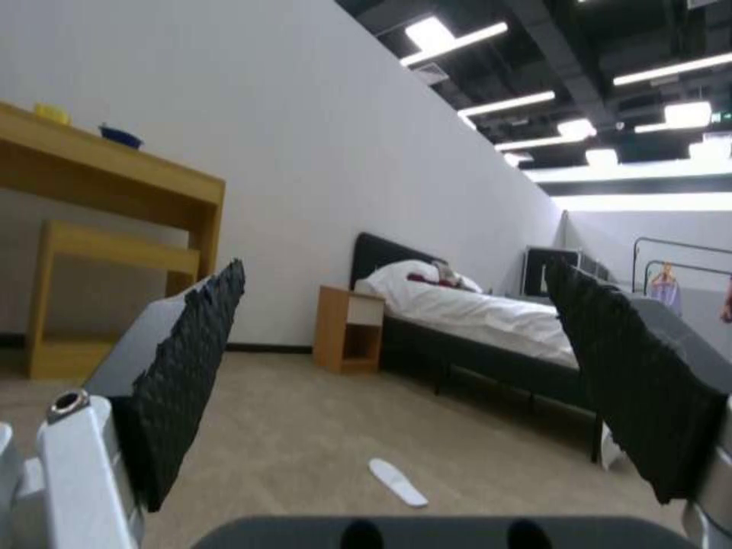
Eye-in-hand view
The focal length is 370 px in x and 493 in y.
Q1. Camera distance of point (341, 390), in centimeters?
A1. about 211.7 centimeters

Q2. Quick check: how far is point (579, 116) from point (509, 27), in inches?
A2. about 100.3 inches

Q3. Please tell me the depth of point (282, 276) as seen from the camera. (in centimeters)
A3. about 264.7 centimeters

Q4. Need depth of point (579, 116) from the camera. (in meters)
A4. about 6.671 meters

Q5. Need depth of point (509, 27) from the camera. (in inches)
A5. about 197.4 inches

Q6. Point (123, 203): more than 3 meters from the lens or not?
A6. no

